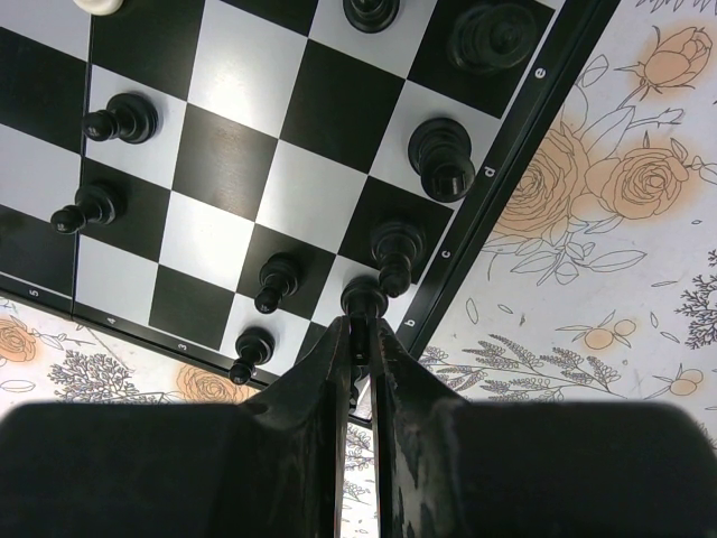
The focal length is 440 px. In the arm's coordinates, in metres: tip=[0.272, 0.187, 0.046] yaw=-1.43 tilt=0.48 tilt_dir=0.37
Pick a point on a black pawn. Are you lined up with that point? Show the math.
Black pawn: pixel (130, 118)
Going straight down, the gripper lands at: (357, 330)
Offset right in the picture ≈ -0.072 m
Offset up in the picture ≈ 0.068 m
Picture right, in the arm's axes = (cos(yaw), sin(yaw)) = (cos(-1.43), sin(-1.43)) = (0.140, -0.990)
Picture up, in the arm's axes = (-sin(yaw), cos(yaw)) = (0.990, 0.140)
Move = offset right × picture right + offset up × picture up = -0.072 × (0.140, -0.990) + 0.068 × (0.990, 0.140) = (0.057, 0.081) m
Goal = tip + move = (0.272, 0.187) + (0.057, 0.081) = (0.329, 0.268) m
Distance to move = √(0.057² + 0.081²) = 0.099 m
Lined up (within 0.02 m)? 0.099 ≥ 0.02, so no
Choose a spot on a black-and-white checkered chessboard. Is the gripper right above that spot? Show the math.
Black-and-white checkered chessboard: pixel (289, 109)
Going straight down, the gripper lands at: (357, 330)
Offset right in the picture ≈ -0.022 m
Offset up in the picture ≈ 0.070 m
Picture right, in the arm's axes = (cos(yaw), sin(yaw)) = (cos(-1.43), sin(-1.43)) = (0.140, -0.990)
Picture up, in the arm's axes = (-sin(yaw), cos(yaw)) = (0.990, 0.140)
Move = offset right × picture right + offset up × picture up = -0.022 × (0.140, -0.990) + 0.070 × (0.990, 0.140) = (0.066, 0.032) m
Goal = tip + move = (0.272, 0.187) + (0.066, 0.032) = (0.338, 0.219) m
Distance to move = √(0.066² + 0.032²) = 0.073 m
Lined up (within 0.02 m)? 0.073 ≥ 0.02, so no
